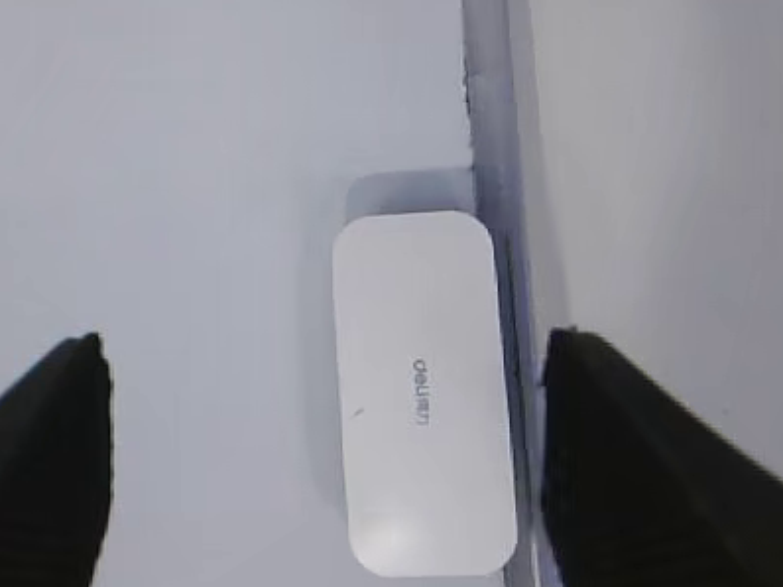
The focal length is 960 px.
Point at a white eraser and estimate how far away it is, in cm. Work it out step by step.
Position in the image: (427, 444)
Opposite edges: (409, 216), (436, 573)
Size in the image = √((436 − 409)² + (573 − 216)²) = 358 px
True size ≈ 12.7 cm
Distance = focal length × true size / size in the image = 960 × 12.7 / 358 = 34.1 cm
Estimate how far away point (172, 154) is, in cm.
39.7
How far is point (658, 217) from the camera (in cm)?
38.2
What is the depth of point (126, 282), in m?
0.394
